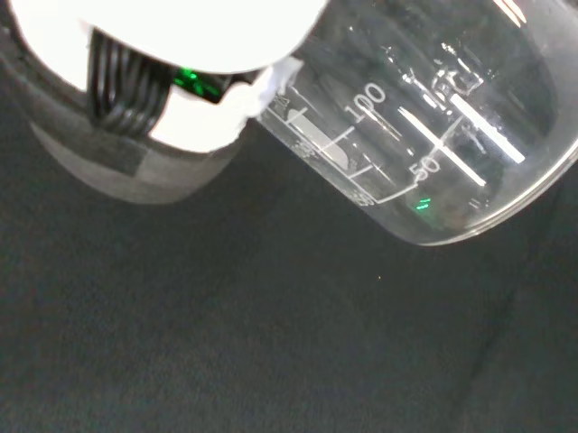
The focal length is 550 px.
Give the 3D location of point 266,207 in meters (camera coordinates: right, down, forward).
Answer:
(-0.013, -0.005, 0.278)

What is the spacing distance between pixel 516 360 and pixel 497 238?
0.075m

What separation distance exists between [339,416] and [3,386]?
0.164 m

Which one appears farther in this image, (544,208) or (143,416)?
(544,208)

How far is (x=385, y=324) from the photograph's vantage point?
0.303 metres

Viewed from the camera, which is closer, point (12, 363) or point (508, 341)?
point (12, 363)

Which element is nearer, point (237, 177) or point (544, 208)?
point (237, 177)

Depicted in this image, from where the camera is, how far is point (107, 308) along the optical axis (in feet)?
0.844

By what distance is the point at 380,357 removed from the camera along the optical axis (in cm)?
30.3

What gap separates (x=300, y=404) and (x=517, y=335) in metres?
0.138

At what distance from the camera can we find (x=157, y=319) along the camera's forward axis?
0.265 metres

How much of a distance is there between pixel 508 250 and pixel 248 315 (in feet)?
0.519

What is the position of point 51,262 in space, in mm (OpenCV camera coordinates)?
(-108, 20, 249)

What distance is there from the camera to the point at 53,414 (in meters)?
0.252

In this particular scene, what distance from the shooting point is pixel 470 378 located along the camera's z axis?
321 mm

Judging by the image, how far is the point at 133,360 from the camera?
0.860ft

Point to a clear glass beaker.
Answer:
[434, 126]

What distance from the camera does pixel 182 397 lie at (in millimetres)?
270
